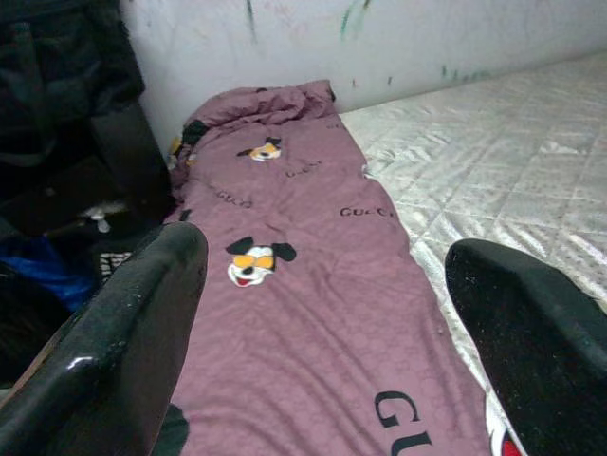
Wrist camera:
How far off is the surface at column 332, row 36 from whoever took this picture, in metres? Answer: 1.177
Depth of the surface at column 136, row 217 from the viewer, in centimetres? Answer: 101.1
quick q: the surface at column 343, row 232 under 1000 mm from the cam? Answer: Yep.
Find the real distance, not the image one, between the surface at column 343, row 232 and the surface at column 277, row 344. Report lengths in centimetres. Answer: 24.7
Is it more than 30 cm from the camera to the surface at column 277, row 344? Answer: Yep.
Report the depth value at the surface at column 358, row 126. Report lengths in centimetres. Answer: 115.0
